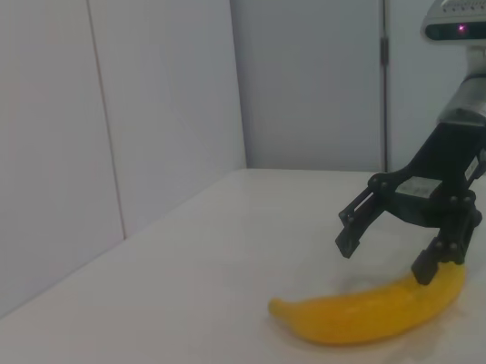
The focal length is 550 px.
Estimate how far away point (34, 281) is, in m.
0.57
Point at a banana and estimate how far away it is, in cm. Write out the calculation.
Location: (380, 313)
Edges: (288, 327), (459, 290)
Span in pixels = √((459 − 288)² + (327 − 290)²) = 175 px
Actual span ≈ 14.8 cm
Depth = focal length × actual span ÷ span in pixels = 550 × 14.8 ÷ 175 = 46.5 cm
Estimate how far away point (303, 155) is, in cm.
95.4
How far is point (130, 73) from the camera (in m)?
0.70
